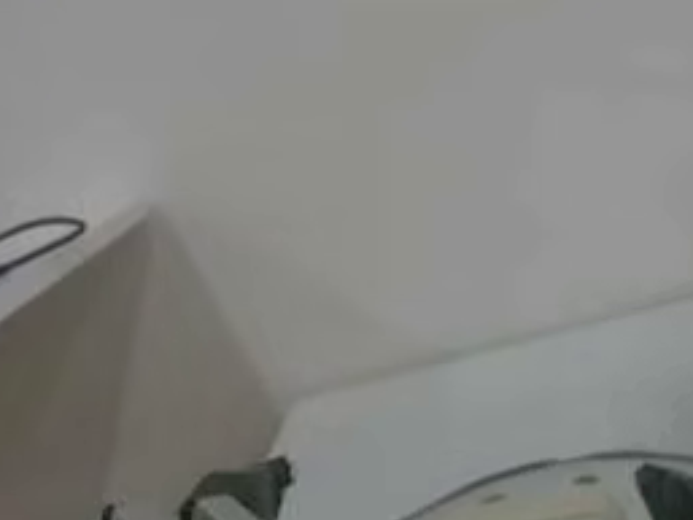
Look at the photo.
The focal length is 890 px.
**Question:** What's the camera depth reading for the spot at column 244, row 416 (cm)? A rough figure will do.
**Answer:** 79

**Question:** How far would I have to move to get from the spot at column 179, row 408 to the spot at column 602, row 92 in a straight line (cm)? A rough figure will do.
**Answer:** 45

**Question:** Tell me the distance from the viewpoint to the spot at column 76, row 494. Use cm. A rough figure will do.
**Answer:** 85

**Question:** Which is nearer to the camera, would you say: the spot at column 602, row 92 or the spot at column 4, row 181?
**Answer:** spot at column 602, row 92

**Question:** Is the spot at column 419, row 389 at a shallower depth than the spot at column 49, row 260? True or false?
**Answer:** False

**Question:** Between the spot at column 76, row 494 and the spot at column 419, row 389, what's the distance (cm)? A rough figure will do.
**Answer:** 36

**Question:** Could you estimate how far the spot at column 179, row 408 is from the camera (cm)? A rough figure will do.
**Answer:** 80

**Question:** Give me the direct distance from the spot at column 4, row 181 to the spot at column 49, row 260. Use cm. A rough figure will do.
**Answer:** 22

